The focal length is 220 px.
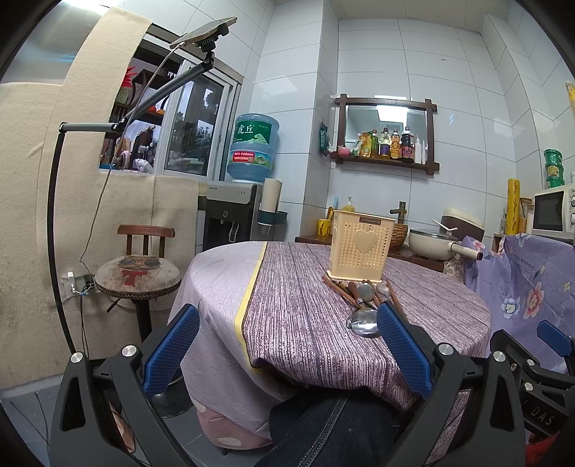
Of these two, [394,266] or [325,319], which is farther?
[394,266]

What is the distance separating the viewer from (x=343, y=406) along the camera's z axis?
19.8 centimetres

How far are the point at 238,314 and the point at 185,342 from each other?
0.19 m

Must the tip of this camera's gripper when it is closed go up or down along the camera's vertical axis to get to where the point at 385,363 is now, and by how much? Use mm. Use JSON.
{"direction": "down", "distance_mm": 96}

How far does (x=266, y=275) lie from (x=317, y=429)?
1.055ft

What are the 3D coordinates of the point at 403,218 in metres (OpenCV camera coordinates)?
(0.733, -0.145, 1.261)

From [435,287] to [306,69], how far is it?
1.45 metres

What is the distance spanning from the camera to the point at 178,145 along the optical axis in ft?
3.35

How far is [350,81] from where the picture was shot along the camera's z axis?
4.509 feet

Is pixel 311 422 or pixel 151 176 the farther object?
pixel 151 176

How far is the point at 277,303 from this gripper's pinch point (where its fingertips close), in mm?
210

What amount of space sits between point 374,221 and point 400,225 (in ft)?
2.21

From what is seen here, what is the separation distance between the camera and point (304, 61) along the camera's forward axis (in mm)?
1129

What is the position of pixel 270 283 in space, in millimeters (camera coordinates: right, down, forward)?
(-33, 82, 418)

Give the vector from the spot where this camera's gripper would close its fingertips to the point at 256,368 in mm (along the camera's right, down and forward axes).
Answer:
(-38, 115, 97)

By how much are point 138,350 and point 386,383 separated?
0.789ft

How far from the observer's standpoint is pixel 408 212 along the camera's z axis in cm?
131.1

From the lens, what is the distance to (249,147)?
108.6cm

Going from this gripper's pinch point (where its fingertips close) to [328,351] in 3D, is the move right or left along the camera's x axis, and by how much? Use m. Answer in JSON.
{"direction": "right", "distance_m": 0.044}

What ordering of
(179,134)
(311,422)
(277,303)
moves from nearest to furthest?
(311,422)
(277,303)
(179,134)

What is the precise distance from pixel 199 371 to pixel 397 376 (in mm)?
323

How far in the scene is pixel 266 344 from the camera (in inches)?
8.90

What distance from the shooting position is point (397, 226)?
1.01m

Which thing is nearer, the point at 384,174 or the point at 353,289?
the point at 353,289

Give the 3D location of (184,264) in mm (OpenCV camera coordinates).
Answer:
(-577, 132, 1134)

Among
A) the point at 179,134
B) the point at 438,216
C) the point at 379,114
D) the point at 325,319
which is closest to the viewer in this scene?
the point at 325,319

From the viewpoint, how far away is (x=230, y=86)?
1160 millimetres
